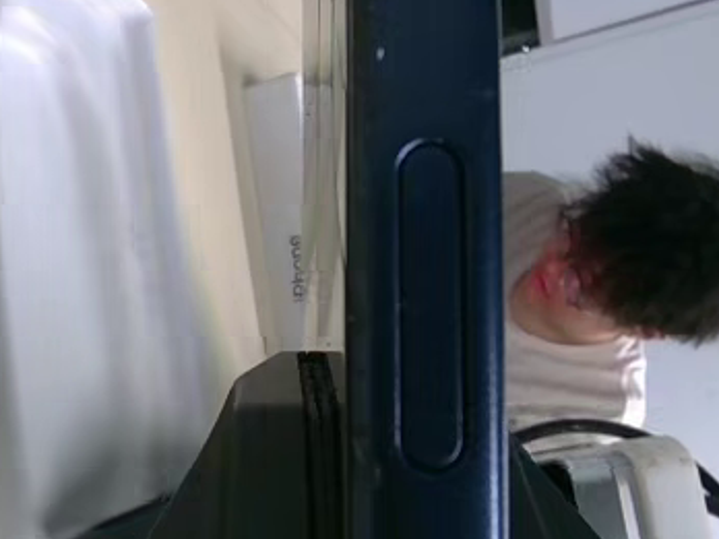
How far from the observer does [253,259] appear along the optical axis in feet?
1.13

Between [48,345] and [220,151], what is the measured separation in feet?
0.54

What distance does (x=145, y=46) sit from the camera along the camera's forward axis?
0.27m

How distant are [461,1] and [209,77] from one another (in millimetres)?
297

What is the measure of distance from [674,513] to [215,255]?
0.606 feet

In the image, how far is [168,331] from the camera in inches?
9.69

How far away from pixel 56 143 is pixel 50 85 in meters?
0.02

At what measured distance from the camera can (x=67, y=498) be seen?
178 millimetres

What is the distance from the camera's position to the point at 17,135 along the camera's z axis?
19.3 cm

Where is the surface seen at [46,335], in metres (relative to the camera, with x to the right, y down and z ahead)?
(-0.075, 0.016, 0.186)

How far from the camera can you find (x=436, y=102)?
60 mm

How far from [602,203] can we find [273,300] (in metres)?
0.69

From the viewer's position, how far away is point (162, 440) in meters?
0.23

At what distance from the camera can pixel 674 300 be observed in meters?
0.93

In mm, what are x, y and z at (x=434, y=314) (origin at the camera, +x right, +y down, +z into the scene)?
(5, 3, 58)

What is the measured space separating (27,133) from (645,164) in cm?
88.3

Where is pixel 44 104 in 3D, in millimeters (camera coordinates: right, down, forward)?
(-83, -44, 208)

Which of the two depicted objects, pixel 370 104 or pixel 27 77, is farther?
pixel 27 77

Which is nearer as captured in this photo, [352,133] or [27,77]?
[352,133]

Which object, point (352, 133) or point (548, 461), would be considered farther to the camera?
point (548, 461)

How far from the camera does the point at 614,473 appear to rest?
174 millimetres
